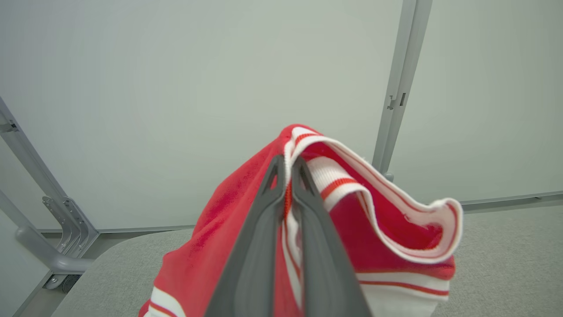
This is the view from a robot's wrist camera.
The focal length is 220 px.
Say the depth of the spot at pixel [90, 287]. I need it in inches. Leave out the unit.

11.5

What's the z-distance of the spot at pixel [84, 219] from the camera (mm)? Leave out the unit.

659

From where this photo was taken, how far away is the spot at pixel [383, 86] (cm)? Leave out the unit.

51.1

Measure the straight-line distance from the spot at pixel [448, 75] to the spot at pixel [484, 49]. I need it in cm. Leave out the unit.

9.5

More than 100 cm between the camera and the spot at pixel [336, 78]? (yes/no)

no

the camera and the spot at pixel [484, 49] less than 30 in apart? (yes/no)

yes

